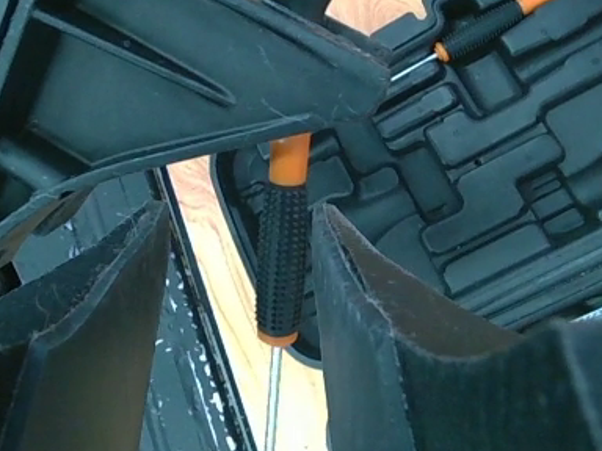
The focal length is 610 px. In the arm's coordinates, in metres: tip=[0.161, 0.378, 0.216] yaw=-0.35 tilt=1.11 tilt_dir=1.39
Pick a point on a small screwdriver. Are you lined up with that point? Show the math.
Small screwdriver: pixel (286, 224)
Spot straight below the gripper: (255, 222)
Error right in the picture ≈ 0.009 m
Error up in the picture ≈ -0.001 m
Picture right, in the arm's axes = (cos(yaw), sin(yaw)) = (cos(-0.35), sin(-0.35)) = (0.939, -0.343)
Picture up, in the arm's axes = (-sin(yaw), cos(yaw)) = (0.343, 0.939)
Move = error right · picture right + error up · picture up = 0.009 · (0.939, -0.343) + (-0.001) · (0.343, 0.939) = (0.008, -0.004) m
New position = tip + move = (0.161, 0.378) + (0.008, -0.004) = (0.169, 0.374) m
Length of the move = √(0.008² + (-0.004)²) = 0.009 m
Lined up (within 0.02 m)? 0.009 < 0.02, so yes
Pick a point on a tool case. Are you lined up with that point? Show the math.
Tool case: pixel (546, 174)
Spot straight below the gripper: (255, 222)
Error right in the picture ≈ 0.091 m
Error up in the picture ≈ 0.034 m
Picture right, in the arm's axes = (cos(yaw), sin(yaw)) = (cos(-0.35), sin(-0.35)) = (0.939, -0.343)
Picture up, in the arm's axes = (-sin(yaw), cos(yaw)) = (0.343, 0.939)
Move = error right · picture right + error up · picture up = 0.091 · (0.939, -0.343) + 0.034 · (0.343, 0.939) = (0.097, 0.001) m
New position = tip + move = (0.161, 0.378) + (0.097, 0.001) = (0.258, 0.379) m
Length of the move = √(0.097² + 0.001²) = 0.097 m
Lined up (within 0.02 m)? 0.097 ≥ 0.02, so no
